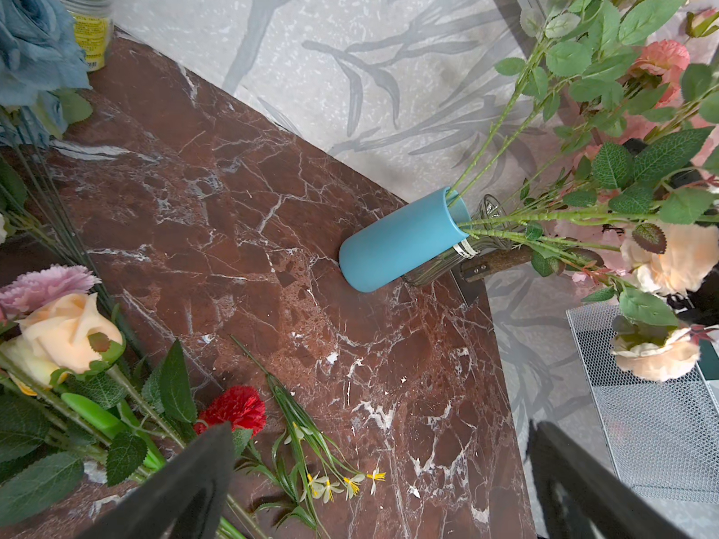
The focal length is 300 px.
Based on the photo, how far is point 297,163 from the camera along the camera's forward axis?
544 mm

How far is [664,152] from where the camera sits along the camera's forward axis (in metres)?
0.216

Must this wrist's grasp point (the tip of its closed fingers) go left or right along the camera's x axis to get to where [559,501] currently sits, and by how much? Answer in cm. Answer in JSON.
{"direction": "right", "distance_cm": 4.7}

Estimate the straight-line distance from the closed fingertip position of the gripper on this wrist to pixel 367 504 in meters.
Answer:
0.412

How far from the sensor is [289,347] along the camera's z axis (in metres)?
0.419

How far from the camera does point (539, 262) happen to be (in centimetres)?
40.7

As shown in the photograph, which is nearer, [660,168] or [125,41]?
[660,168]

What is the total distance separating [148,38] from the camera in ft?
1.426

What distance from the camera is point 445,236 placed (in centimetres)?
39.9

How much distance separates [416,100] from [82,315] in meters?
0.535

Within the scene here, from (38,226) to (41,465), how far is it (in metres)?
0.174

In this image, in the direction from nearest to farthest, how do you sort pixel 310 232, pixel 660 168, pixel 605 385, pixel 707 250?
pixel 660 168
pixel 707 250
pixel 310 232
pixel 605 385

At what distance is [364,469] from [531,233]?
1.242 ft

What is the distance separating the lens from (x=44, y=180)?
312 mm

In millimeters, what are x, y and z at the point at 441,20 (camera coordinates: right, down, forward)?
(121, -339, 428)

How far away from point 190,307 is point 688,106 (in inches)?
21.40

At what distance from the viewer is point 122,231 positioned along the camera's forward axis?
0.340m

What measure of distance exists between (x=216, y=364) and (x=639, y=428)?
2.554 feet

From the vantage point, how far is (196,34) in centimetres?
44.3

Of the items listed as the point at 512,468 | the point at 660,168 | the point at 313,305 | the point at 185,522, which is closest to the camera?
the point at 185,522

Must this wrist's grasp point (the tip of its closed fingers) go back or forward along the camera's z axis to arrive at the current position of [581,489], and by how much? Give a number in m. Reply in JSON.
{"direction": "back", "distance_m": 0.028}

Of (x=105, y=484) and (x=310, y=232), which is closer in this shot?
(x=105, y=484)

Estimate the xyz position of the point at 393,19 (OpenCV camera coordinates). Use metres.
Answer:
(0.050, -0.336, 0.427)

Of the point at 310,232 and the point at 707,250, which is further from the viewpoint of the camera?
the point at 310,232

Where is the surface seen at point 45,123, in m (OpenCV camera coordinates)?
(-0.284, -0.125, 0.295)

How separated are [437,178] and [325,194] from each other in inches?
12.17

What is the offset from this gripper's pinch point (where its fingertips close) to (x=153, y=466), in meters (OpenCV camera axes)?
(-0.182, 0.108, 0.178)
